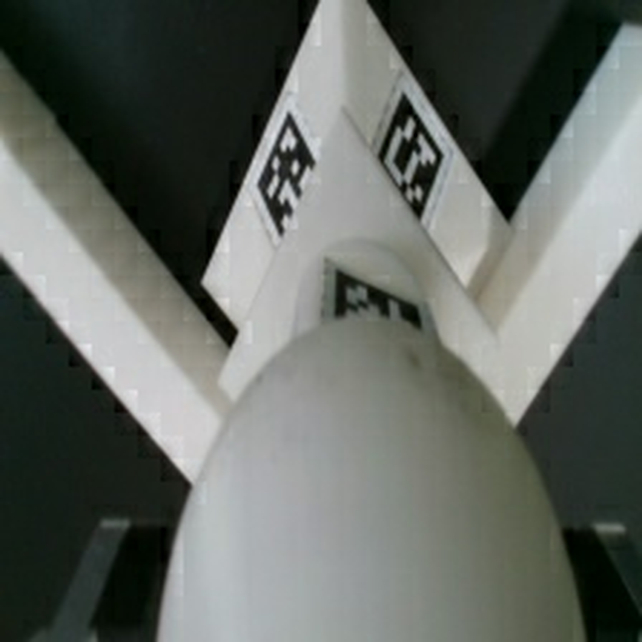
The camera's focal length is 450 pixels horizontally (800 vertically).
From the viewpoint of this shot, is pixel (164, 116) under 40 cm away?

yes

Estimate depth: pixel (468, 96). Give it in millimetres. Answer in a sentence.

Pixel (468, 96) is at a depth of 172 mm.

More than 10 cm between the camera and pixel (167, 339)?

yes

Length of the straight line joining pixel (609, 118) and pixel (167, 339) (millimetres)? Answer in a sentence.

The vector from pixel (609, 118) to pixel (167, 339) has a length of 159 mm.

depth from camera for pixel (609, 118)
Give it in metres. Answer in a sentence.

The estimated depth of pixel (609, 118) from the camera is 0.151 m.

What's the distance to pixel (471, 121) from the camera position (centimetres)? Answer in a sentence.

Pixel (471, 121) appears at a camera distance of 17.4 cm.

